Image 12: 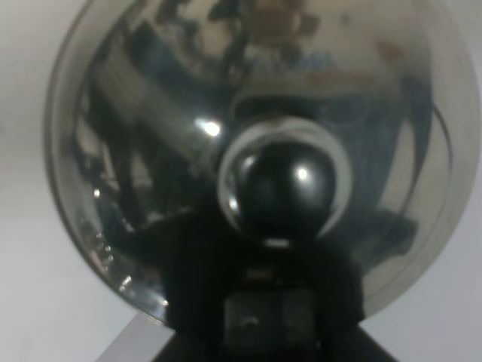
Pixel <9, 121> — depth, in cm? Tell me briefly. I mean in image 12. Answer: Maybe 20.5 cm.
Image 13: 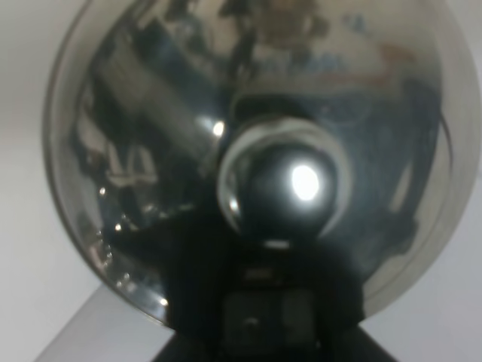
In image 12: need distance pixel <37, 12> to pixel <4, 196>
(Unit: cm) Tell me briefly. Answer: Around 10.7 cm, point to point.
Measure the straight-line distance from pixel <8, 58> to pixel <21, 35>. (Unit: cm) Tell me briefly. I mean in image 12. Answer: My estimate is 1.1 cm.
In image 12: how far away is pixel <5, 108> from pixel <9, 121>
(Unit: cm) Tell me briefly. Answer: Approximately 0.8 cm.
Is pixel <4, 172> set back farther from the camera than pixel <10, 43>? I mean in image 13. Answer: Yes
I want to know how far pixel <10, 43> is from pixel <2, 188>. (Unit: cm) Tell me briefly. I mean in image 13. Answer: ~10.2 cm
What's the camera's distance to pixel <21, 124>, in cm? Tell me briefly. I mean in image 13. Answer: Approximately 23.6 cm.
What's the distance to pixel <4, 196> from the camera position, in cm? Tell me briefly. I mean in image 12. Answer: Its depth is about 24.1 cm.
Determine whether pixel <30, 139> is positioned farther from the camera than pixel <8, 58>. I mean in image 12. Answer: Yes
